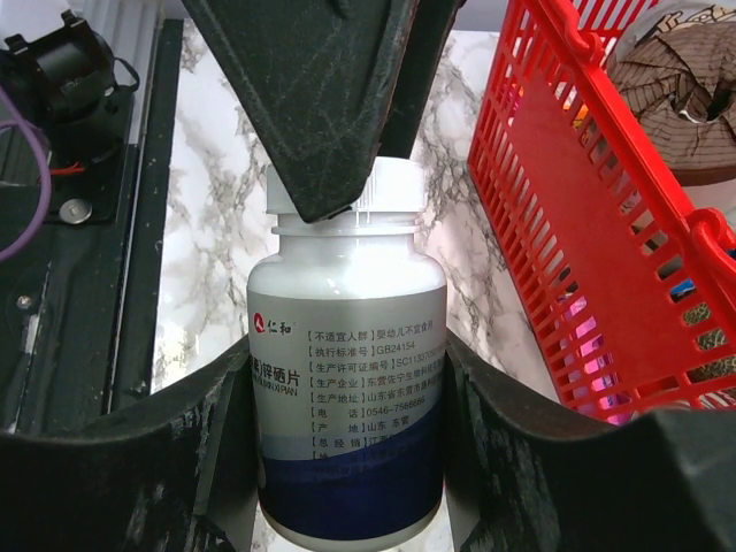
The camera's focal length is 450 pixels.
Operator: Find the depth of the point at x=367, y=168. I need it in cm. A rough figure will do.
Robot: Somewhere near 8 centimetres.
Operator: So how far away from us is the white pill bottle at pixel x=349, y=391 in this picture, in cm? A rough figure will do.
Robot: I'd estimate 10 centimetres.
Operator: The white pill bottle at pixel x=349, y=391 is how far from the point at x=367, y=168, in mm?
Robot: ~46 millimetres
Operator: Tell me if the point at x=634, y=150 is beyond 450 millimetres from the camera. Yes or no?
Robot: no
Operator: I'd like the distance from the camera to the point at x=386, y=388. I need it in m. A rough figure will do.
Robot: About 0.10 metres from the camera.
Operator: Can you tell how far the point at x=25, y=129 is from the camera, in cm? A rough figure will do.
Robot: 40 centimetres.
